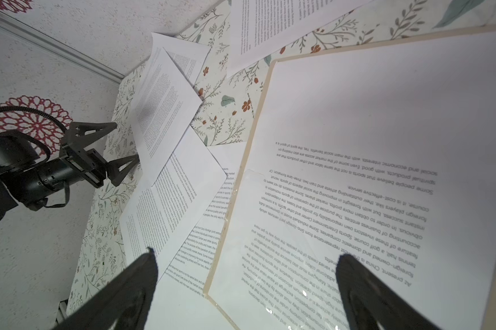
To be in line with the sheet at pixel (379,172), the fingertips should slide 11.3cm to the right.
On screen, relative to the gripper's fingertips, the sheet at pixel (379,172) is higher.
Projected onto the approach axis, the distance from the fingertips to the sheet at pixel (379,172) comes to 7.6cm.
